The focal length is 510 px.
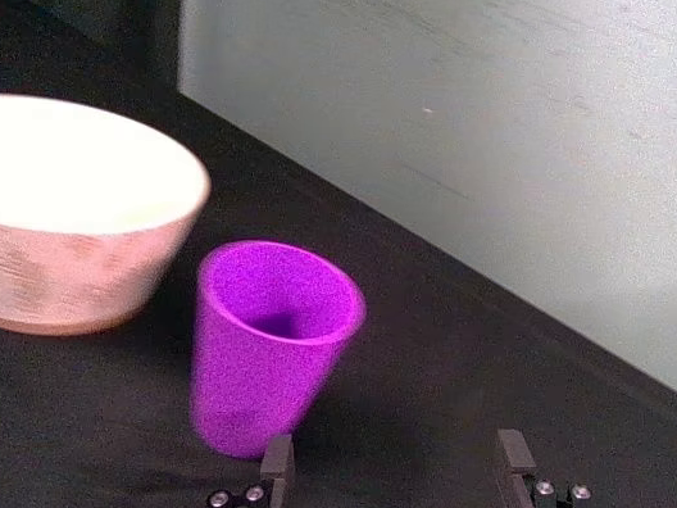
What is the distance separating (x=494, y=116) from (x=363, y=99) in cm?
20.8

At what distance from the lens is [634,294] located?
669 mm

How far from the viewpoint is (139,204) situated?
313 mm

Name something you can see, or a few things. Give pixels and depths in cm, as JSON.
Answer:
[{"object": "cup", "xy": [271, 347], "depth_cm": 18.0}]

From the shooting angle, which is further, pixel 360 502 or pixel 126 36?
pixel 126 36

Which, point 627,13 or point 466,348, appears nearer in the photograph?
point 466,348

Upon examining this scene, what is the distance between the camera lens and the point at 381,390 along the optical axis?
30.3 cm

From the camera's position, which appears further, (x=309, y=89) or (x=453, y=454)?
(x=309, y=89)

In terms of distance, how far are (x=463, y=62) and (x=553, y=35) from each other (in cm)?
12.0

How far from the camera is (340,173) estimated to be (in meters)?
0.858

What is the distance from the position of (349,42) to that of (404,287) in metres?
0.519

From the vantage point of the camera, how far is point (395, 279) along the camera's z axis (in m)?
0.402

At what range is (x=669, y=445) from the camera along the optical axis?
340mm

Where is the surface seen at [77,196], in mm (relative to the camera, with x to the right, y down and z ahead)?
(-158, -34, 312)

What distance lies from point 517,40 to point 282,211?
43.1 centimetres

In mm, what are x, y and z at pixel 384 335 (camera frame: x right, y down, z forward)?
(31, 56, 344)

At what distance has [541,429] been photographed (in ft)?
1.043

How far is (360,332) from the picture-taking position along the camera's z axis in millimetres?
340
